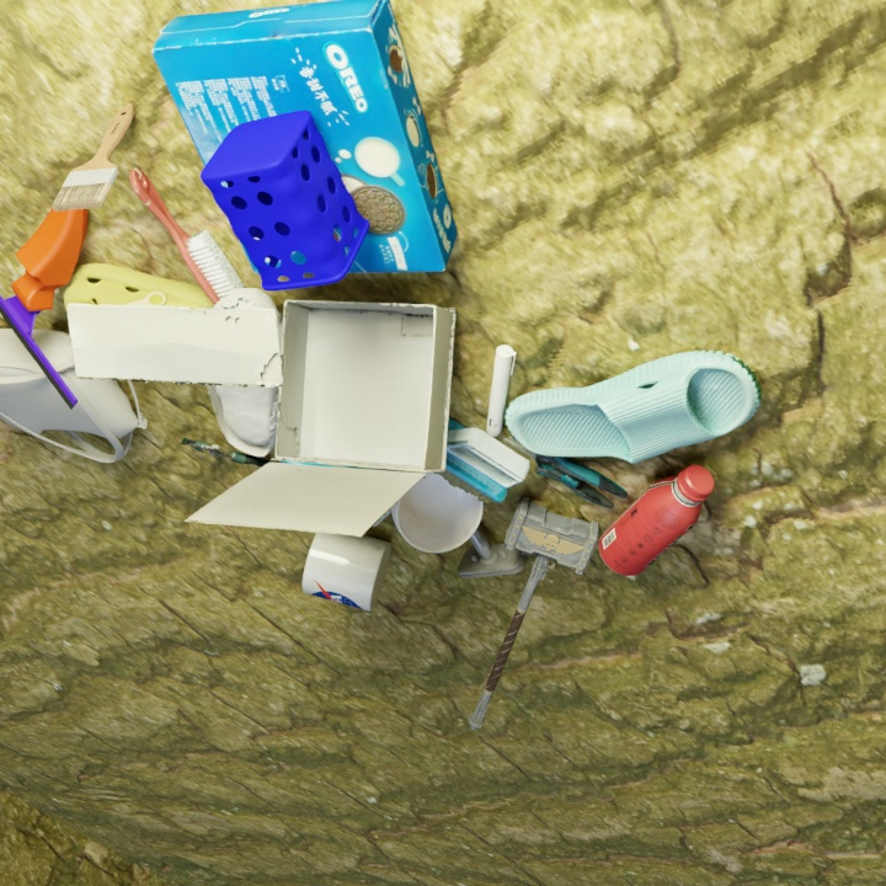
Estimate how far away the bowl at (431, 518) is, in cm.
129.0
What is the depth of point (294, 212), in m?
0.875
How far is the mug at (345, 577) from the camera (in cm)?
146.0
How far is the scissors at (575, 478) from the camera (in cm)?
124.3
